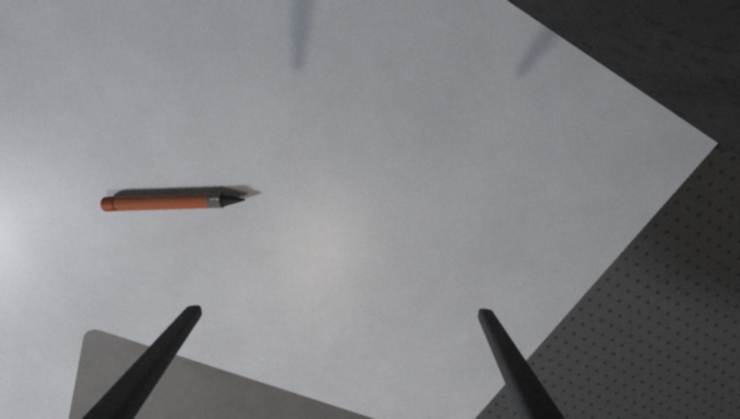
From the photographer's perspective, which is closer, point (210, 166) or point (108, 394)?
point (108, 394)

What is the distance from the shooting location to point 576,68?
0.228 meters

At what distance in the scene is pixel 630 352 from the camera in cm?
136.6

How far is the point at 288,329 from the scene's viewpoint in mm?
296

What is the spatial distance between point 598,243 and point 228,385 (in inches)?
12.43

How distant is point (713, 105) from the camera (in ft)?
0.633

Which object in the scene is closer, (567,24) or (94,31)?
(567,24)

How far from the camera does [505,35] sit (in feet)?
0.728

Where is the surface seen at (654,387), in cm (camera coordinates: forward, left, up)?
(142.0, -109.1, -68.2)

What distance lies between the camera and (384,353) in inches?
11.91

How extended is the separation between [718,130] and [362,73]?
0.710ft

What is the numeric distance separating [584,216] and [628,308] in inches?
52.60

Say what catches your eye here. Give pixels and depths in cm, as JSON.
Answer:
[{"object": "pen", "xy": [167, 202], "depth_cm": 24.9}]

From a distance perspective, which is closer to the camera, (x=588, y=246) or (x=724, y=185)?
(x=588, y=246)

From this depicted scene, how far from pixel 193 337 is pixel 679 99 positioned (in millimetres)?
370

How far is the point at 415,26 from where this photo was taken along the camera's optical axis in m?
0.221

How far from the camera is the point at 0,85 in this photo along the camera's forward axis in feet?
0.771

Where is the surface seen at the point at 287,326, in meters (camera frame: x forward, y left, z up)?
(0.295, 0.066, -0.094)
